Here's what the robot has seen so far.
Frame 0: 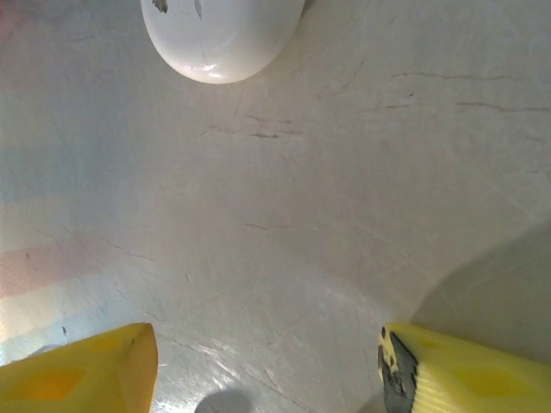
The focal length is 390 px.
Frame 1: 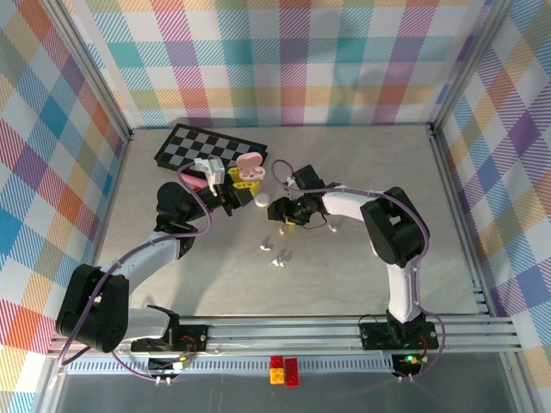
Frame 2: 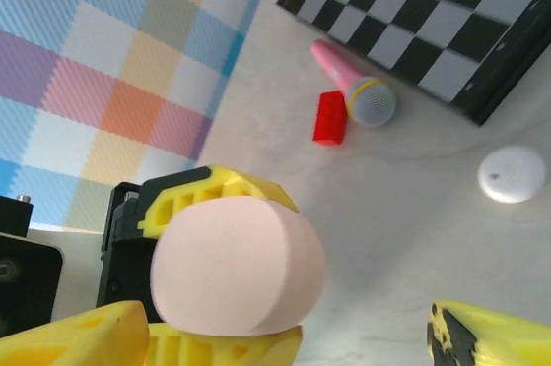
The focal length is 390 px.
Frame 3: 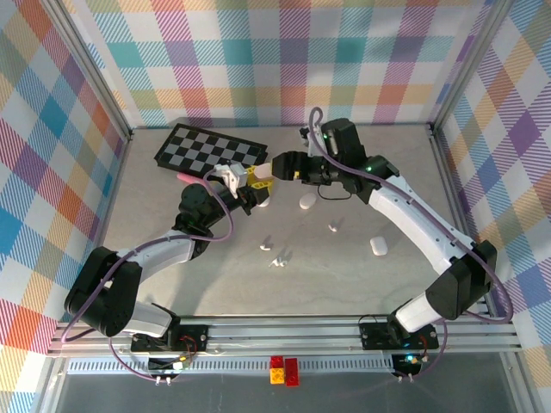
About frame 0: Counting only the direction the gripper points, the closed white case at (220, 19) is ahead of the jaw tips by 2.7 centimetres.
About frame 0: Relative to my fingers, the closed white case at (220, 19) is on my left.
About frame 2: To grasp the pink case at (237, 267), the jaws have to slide left.
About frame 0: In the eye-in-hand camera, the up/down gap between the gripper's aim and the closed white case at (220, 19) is 7.0 centimetres up.
